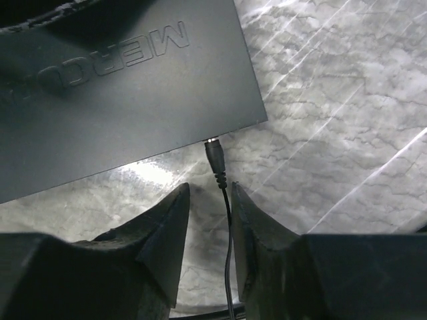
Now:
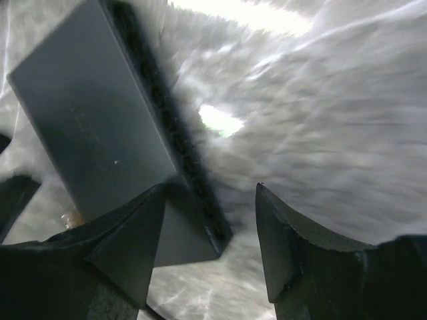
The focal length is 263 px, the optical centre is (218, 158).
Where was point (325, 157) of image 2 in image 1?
[304, 108]
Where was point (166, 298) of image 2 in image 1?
hidden
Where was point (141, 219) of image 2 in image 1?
on the gripper
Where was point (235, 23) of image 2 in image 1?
out of view
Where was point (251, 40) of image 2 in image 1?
out of view
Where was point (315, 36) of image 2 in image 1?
out of view
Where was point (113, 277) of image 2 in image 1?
on the gripper
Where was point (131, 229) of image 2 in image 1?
on the gripper
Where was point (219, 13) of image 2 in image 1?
out of view
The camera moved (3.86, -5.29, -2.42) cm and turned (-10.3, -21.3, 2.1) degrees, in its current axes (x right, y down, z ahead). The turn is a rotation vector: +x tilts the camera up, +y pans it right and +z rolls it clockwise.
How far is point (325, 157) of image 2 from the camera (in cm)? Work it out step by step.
In image 1: (304, 108)
Lens distortion: small
Corrected for the turn = (304, 108) rotated by (10.3, 21.3, -2.1) degrees = (441, 31)
Shift in y = 31 - 157 = -126 px
Pixels from centre = 31 - 158 = -127 px
Depth = (focal length * move down - pixels from centre * move ahead) / shift = (263 * (-5.29) - (-127) * (-2.42)) / (-126) = (-1391.27 - 307.34) / (-126) = -1698.61 / (-126) = 13.5 cm
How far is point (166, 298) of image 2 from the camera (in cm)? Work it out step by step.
In image 1: hidden, so can't triangulate
Depth: about 22.3 cm
